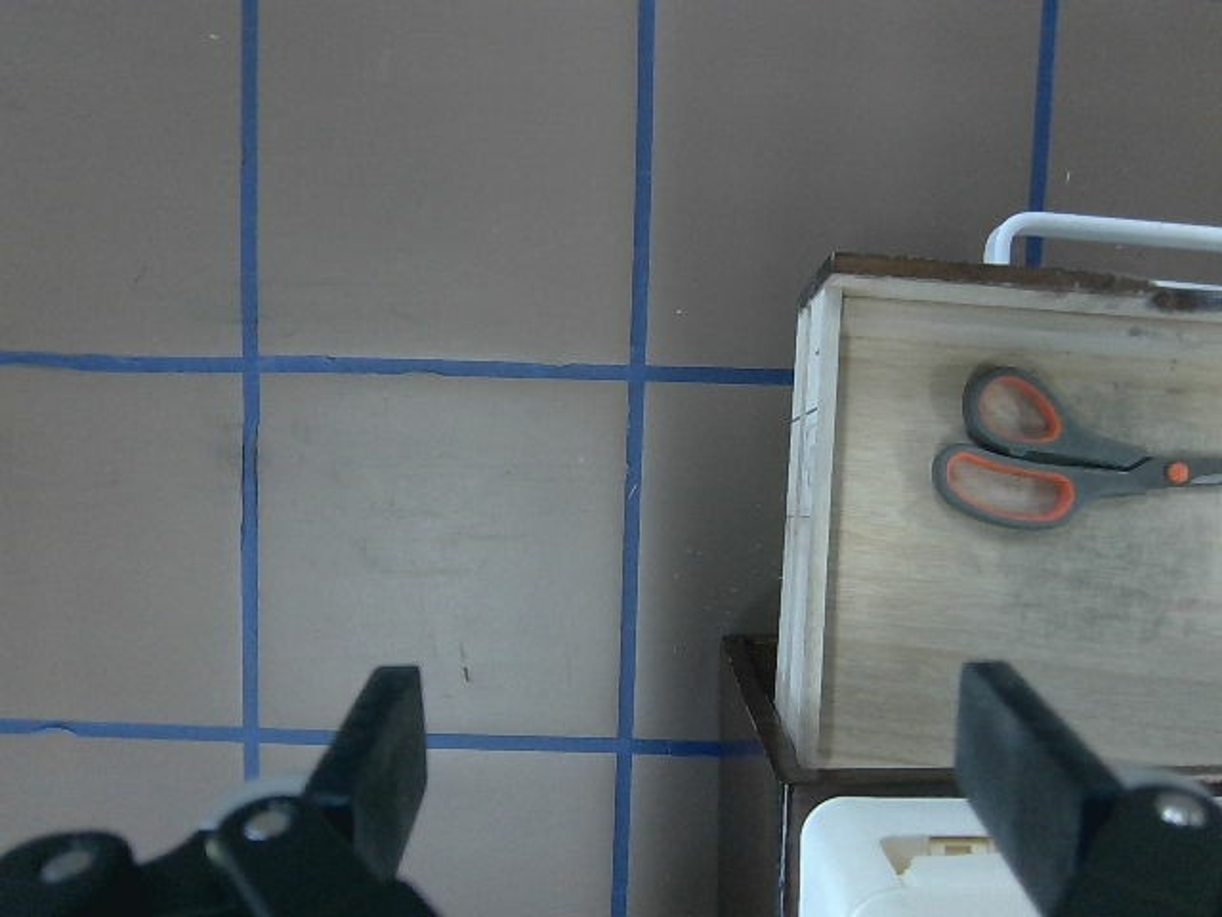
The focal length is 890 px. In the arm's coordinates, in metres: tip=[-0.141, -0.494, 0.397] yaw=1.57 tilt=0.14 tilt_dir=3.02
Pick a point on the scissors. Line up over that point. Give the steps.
Scissors: pixel (1041, 467)
Where the gripper would land: (649, 476)
Gap right in the image ≈ 0.187 m
Gap up in the image ≈ 0.014 m
Image right, in the arm's axes = (cos(yaw), sin(yaw)) = (cos(1.57), sin(1.57)) = (0.001, 1.000)
Image up, in the arm's axes = (-sin(yaw), cos(yaw)) = (-1.000, 0.001)
Move = gap right × image right + gap up × image up = 0.187 × (0.001, 1.000) + 0.014 × (-1.000, 0.001) = (-0.014, 0.187) m
Target = tip + move = (-0.141, -0.494) + (-0.014, 0.187) = (-0.155, -0.307) m
Distance to move = √((-0.014)² + 0.187²) = 0.188 m
Already lined up (within 0.02 m)? 0.188 ≥ 0.02, so no
